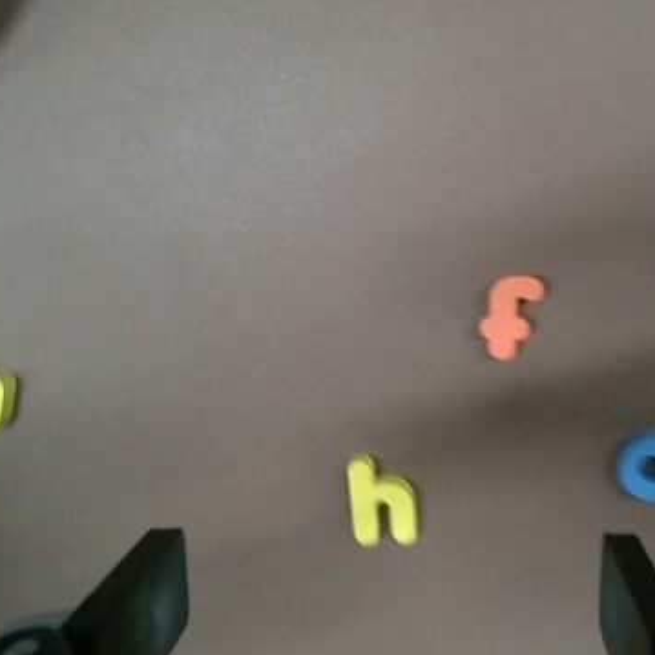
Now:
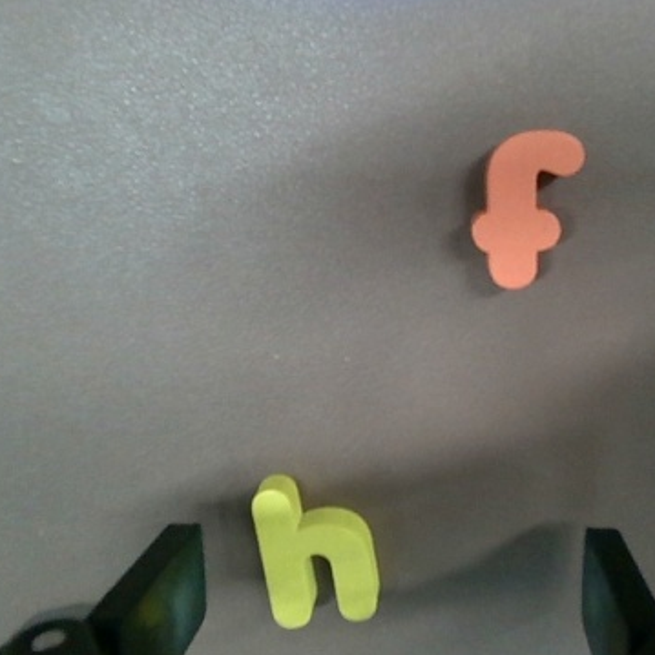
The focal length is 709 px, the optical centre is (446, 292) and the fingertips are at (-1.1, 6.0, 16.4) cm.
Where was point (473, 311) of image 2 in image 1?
[479, 369]
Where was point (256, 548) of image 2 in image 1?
[348, 494]
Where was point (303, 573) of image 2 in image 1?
[374, 513]
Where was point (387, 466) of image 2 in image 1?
[427, 452]
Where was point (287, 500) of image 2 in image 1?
[367, 467]
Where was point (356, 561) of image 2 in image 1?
[405, 509]
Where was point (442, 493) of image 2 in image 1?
[457, 471]
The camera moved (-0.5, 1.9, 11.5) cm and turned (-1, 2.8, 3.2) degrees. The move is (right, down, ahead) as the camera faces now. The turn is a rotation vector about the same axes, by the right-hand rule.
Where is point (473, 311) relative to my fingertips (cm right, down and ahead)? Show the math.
Match in image 1: (479, 369)
Lens distortion: small
With the camera's turn undone = (479, 369) rotated by (1, -2.8, -3.2) degrees = (448, 355)
Parallax in y = 355 − 311 = 44 px
Pixels from centre = 355 − 292 = 63 px
Depth = (focal length × move down − pixels from centre × move ahead) ÷ parallax = (709 × 1.9 − 63 × 11.5) ÷ 44 = (1347.1 − 724.5) ÷ 44 = 622.6 ÷ 44 = 14.2 cm
Right of the camera = (x − centre x) × depth ÷ focal length = (473 − 446) × 14.2 ÷ 709 = 0.5 cm
Down from the camera = (y − centre y) × depth ÷ focal length = (311 − 292) × 14.2 ÷ 709 = 0.4 cm
Offset = (right, down, depth) − fingertips = (0.5, 0.4, 14.2) − (-1.1, 6.0, 16.4) = (1.6, -5.6, -2.2) cm
Is that point where the fingertips would close? no
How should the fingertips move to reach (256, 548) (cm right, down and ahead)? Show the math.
Match in image 1: (348, 494)
Lens distortion: small
With the camera's turn undone = (348, 494) rotated by (1, -2.8, -3.2) degrees = (324, 488)
Parallax in x = 324 − 256 = 68 px
Pixels from centre = 324 − 446 = -122 px
Depth = (focal length × move right − pixels from centre × move ahead) ÷ parallax = (709 × (-0.5) − (-122) × 11.5) ÷ 68 = (-354.5 − (-1403)) ÷ 68 = 1048.5 ÷ 68 = 15.4 cm
Right of the camera = (x − centre x) × depth ÷ focal length = (256 − 446) × 15.4 ÷ 709 = -4.1 cm
Down from the camera = (y − centre y) × depth ÷ focal length = (548 − 292) × 15.4 ÷ 709 = 5.6 cm
Offset = (right, down, depth) − fingertips = (-4.1, 5.6, 15.4) − (-1.1, 6.0, 16.4) = (-3.0, -0.4, -1.0) cm
Is that point where the fingertips would close? maybe
